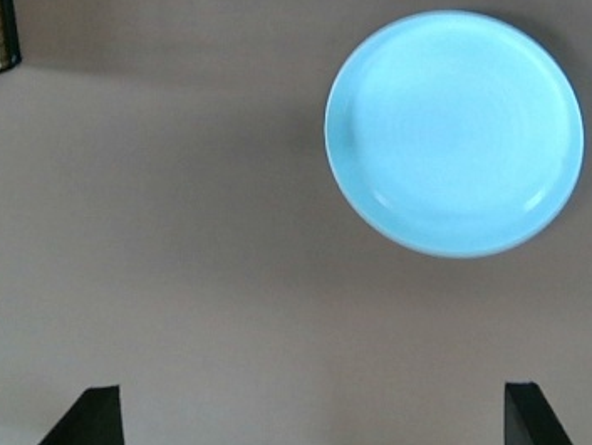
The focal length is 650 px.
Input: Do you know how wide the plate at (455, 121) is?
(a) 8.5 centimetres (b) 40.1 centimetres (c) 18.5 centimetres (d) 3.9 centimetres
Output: (c) 18.5 centimetres
